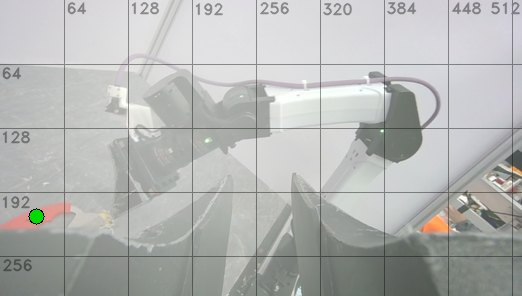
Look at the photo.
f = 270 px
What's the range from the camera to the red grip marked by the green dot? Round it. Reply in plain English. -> 39 cm from the camera.
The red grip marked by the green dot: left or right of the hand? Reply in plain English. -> Going by the photo, left.
